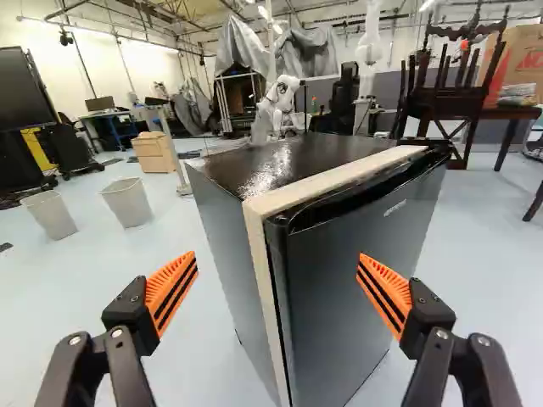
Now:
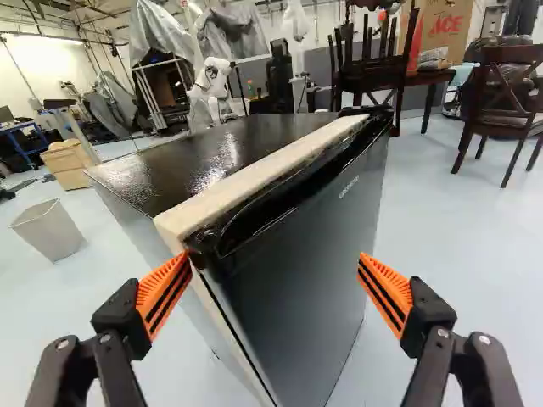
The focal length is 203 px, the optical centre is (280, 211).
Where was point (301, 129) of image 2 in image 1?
[360, 151]
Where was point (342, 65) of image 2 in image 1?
[412, 90]
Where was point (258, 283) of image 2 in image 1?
[306, 265]
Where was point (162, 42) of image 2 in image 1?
[243, 57]
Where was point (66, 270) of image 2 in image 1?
[133, 236]
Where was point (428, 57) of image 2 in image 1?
[511, 91]
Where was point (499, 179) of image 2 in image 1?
out of view
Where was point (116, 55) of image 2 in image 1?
[203, 65]
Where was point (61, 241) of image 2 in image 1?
[135, 212]
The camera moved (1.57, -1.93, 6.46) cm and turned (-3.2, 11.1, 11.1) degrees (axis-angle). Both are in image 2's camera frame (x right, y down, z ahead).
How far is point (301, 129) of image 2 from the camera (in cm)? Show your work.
Same point in image 1: (360, 151)
Lens distortion: small
Corrected for the turn = (360, 151) rotated by (3.2, -11.1, -11.1) degrees = (305, 132)
Parallax in x = 305 - 301 = 4 px, too small to triangulate
Depth ≈ 39.5 cm
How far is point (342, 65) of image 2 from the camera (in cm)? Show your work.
Same point in image 1: (412, 90)
Lens distortion: small
Corrected for the turn = (412, 90) rotated by (3.2, -11.1, -11.1) degrees = (341, 67)
Parallax in y = 67 - 65 = 2 px, too small to triangulate
Depth ≈ 196.2 cm
